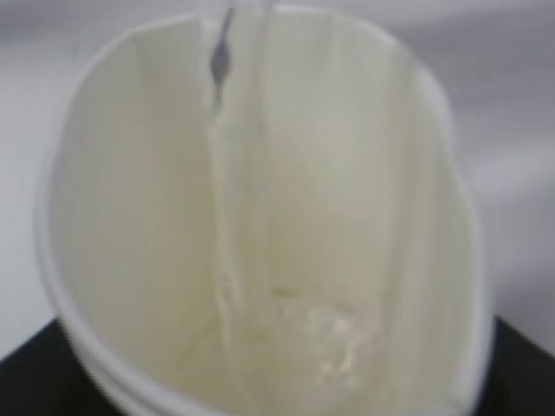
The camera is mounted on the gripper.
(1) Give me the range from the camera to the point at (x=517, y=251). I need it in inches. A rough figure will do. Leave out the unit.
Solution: 10
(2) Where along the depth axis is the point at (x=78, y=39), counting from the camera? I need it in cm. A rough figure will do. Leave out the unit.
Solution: 38
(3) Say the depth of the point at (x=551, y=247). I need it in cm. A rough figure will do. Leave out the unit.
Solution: 24
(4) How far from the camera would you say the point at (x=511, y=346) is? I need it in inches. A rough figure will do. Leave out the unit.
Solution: 3
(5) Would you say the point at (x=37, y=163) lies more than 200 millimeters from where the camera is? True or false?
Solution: True.
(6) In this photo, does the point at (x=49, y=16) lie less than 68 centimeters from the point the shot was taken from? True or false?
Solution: True.
